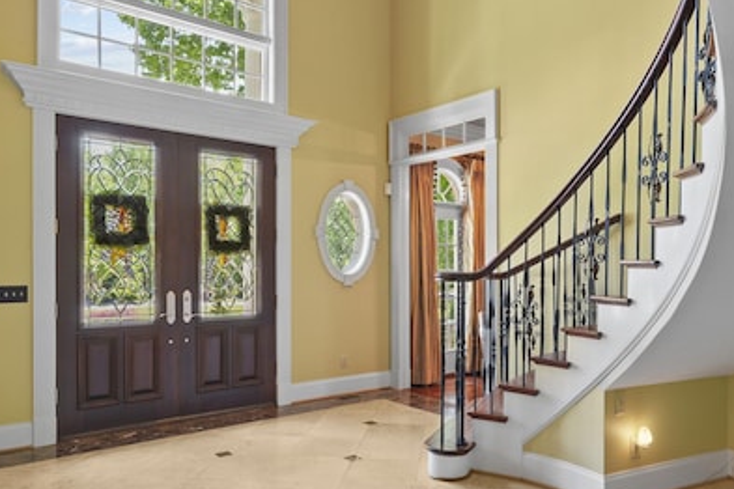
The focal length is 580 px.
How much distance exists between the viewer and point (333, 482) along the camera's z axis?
368 centimetres

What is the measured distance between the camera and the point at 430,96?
6.12 metres

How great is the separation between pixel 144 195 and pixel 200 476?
8.10 ft

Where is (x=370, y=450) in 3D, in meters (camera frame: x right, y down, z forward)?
(0.03, 1.56, 4.30)

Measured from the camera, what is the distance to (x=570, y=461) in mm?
3434

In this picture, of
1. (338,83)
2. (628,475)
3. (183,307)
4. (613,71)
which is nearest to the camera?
(628,475)

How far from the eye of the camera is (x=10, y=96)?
14.6 feet

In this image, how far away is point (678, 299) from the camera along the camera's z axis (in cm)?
261

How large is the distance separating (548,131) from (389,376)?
3.16 metres

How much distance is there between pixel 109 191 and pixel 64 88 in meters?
0.83

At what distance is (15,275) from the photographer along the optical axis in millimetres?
4444

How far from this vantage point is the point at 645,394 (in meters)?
3.40

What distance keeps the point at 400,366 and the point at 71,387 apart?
10.6 feet

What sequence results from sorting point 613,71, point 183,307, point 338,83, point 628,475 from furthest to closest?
point 338,83, point 183,307, point 613,71, point 628,475

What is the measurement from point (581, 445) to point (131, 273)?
376 cm

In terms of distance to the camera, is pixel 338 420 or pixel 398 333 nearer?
pixel 338 420

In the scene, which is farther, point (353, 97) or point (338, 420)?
point (353, 97)

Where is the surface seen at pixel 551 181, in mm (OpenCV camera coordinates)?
(1556, -517, 4839)

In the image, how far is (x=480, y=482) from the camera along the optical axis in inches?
143

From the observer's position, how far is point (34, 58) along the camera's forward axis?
457cm

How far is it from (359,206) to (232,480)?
337 centimetres

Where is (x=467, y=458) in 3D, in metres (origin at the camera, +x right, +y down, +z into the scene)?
(0.67, 1.42, 3.74)

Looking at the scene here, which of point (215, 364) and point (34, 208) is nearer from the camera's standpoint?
point (34, 208)
